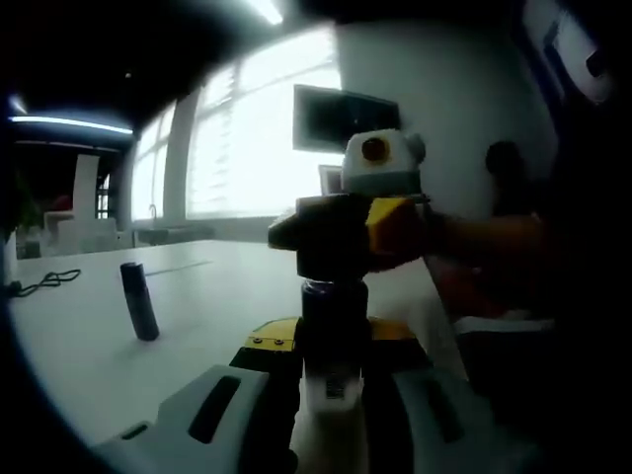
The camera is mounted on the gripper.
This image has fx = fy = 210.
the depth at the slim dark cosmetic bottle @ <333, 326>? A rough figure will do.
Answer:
3 in
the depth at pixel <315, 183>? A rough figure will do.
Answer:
53 in
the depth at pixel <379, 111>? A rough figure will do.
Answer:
39 in
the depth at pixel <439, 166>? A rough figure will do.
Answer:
40 in
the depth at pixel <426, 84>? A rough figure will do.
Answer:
38 in
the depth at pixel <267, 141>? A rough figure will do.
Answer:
58 in
